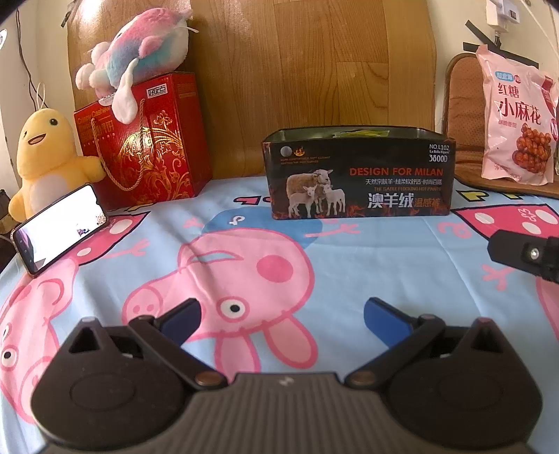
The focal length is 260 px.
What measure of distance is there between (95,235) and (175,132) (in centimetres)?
18.9

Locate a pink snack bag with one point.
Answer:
[517,122]

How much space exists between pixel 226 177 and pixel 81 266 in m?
0.31

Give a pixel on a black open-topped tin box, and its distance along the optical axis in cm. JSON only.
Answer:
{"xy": [360, 175], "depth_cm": 23.7}

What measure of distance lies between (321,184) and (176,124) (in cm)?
22.8

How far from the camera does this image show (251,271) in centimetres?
20.4

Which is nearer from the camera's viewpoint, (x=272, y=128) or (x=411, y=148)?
(x=411, y=148)

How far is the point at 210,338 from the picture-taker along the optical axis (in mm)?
149

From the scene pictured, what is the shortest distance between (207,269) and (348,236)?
127mm

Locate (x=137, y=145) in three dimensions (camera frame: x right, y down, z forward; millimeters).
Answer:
(-225, -143, 327)

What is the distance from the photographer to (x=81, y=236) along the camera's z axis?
0.29m

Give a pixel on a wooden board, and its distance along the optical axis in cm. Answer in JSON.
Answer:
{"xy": [307, 70], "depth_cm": 35.4}

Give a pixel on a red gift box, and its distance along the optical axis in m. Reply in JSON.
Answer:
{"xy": [143, 147], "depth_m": 0.328}

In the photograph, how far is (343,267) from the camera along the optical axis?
196 millimetres

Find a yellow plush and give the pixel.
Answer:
(45, 157)

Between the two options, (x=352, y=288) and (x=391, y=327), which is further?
(x=352, y=288)

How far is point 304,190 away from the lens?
0.25 meters

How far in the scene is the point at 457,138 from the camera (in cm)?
37.2

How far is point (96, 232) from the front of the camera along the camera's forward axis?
0.31 m

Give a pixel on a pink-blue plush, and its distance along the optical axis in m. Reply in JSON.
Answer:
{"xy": [140, 49], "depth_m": 0.227}

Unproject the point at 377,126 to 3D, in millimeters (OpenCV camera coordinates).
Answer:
(125, -155, 317)

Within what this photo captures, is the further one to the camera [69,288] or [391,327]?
[69,288]

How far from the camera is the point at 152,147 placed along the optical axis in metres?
0.33
